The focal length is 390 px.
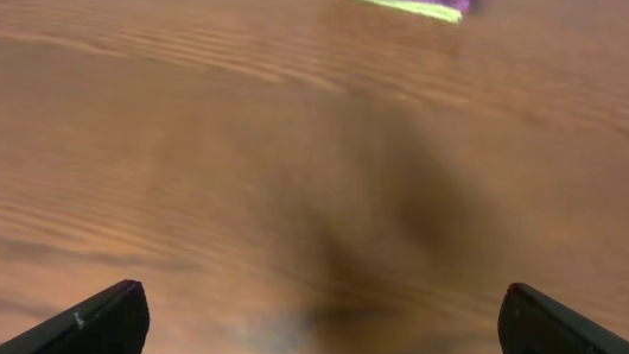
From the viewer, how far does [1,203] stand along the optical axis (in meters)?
0.30

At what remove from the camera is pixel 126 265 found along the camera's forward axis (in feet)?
0.93

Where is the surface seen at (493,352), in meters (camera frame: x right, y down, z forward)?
(0.120, 0.117, 0.259)

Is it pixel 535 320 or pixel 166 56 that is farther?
pixel 166 56

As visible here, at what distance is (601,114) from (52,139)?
1.597ft

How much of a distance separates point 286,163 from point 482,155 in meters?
0.17

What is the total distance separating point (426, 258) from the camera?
28.7 cm

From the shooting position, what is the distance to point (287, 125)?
13.28 inches

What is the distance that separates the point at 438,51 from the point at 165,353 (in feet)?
1.14

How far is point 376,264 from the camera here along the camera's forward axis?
0.28 m

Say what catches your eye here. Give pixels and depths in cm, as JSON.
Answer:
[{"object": "lime-green cloth", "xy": [405, 5], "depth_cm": 39.9}]

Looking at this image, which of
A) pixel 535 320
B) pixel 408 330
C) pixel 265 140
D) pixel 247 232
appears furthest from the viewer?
pixel 265 140

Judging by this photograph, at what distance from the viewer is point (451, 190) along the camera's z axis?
1.018 feet

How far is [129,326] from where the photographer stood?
91 millimetres

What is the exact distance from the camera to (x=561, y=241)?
0.29m

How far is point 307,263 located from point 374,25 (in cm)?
25.2

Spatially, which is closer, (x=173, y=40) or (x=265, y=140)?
(x=265, y=140)

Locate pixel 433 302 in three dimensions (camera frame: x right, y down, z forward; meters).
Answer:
(0.084, 0.088, 0.273)
